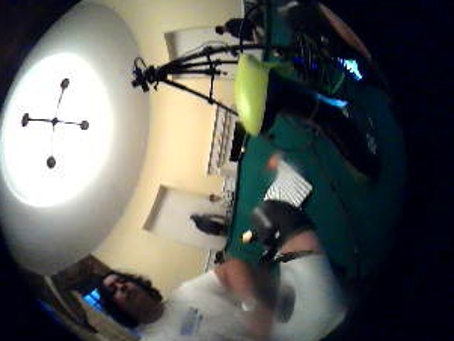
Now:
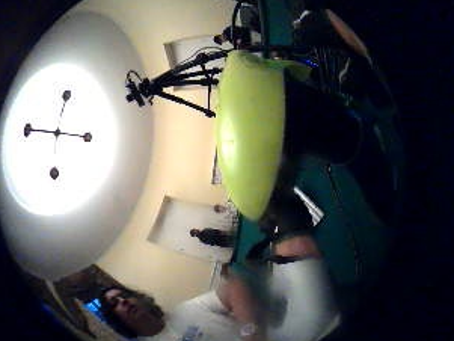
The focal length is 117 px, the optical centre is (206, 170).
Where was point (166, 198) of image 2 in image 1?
[162, 187]
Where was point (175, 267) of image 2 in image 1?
[171, 255]
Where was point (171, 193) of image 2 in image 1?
[166, 183]
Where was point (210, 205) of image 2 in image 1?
[205, 195]
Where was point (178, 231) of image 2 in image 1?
[174, 220]
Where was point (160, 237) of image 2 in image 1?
[156, 225]
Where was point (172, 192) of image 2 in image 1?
[168, 181]
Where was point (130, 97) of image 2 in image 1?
[135, 83]
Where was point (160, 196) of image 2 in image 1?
[156, 185]
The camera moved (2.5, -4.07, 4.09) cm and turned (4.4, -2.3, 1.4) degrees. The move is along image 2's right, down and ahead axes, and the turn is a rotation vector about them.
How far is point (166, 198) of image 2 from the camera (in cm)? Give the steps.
Match in image 1: (162, 187)
Lens distortion: small
Without the rotation = (162, 187) rotated by (-4.4, 2.3, -1.4) degrees = (167, 197)
Shift in x = 167 − 166 = 1 px, too small to triangulate
Depth by eye ≈ 356.1 cm
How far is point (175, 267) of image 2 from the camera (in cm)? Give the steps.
Match in image 1: (171, 255)
Lens distortion: too large to triangulate
Depth by eye ≈ 221.6 cm
